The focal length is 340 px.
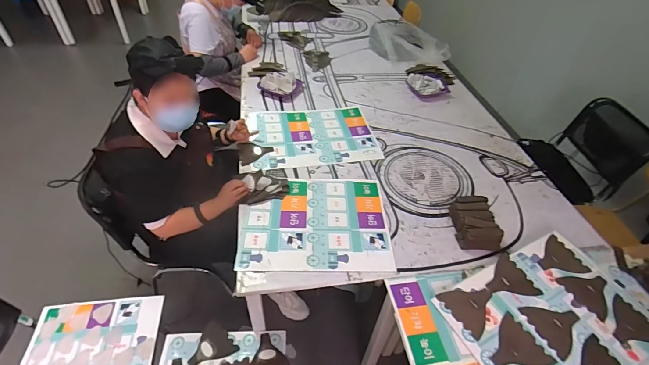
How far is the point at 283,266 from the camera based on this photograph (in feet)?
3.128

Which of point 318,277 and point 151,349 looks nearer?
point 318,277

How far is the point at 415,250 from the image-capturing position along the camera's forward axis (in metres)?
0.987

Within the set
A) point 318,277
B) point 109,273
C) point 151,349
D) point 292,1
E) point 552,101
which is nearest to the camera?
point 318,277

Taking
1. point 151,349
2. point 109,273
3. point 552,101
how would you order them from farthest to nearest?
point 552,101, point 109,273, point 151,349

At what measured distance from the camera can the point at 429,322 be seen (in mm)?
846

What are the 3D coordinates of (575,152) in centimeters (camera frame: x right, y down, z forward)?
(112.7, -13.7, 151.4)

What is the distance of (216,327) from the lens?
1.091 metres

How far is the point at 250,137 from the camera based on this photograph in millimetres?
1334

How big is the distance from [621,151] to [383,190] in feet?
3.204

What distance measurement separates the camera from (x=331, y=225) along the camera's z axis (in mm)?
1053

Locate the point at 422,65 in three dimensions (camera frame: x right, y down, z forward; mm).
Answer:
(490, -587, 1697)

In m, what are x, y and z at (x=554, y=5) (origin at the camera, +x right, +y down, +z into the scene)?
(1.240, -0.958, 1.825)

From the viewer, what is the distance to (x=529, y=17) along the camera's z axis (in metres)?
2.026

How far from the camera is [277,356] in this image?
3.407ft

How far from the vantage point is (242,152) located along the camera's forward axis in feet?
4.137

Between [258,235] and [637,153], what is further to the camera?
[637,153]

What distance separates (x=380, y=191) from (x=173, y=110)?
70.5 cm

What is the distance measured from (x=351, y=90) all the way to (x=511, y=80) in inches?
45.79

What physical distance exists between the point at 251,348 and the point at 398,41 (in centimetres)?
156.3

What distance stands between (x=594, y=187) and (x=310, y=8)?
1.833 meters

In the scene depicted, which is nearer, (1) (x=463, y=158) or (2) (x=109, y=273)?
(1) (x=463, y=158)

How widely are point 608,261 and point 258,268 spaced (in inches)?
36.93
